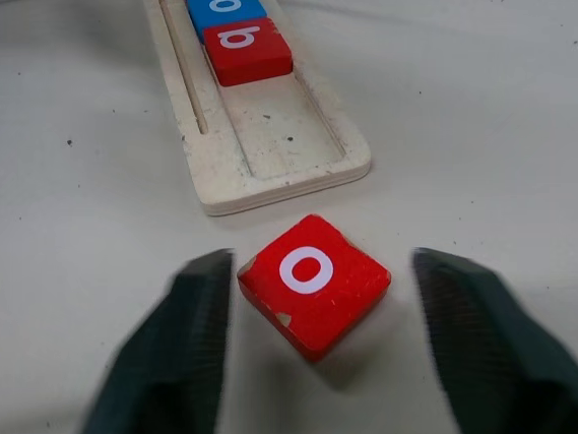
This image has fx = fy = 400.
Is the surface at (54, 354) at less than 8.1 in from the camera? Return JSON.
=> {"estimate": true}
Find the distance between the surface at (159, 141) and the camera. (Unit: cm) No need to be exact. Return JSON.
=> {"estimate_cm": 15}
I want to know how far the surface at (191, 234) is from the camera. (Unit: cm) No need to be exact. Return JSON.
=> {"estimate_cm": 13}
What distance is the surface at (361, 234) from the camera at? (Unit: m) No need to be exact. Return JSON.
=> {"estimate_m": 0.13}
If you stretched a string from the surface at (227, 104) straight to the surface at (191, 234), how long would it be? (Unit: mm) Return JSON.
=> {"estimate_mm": 59}
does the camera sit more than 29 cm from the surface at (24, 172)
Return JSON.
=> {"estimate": false}
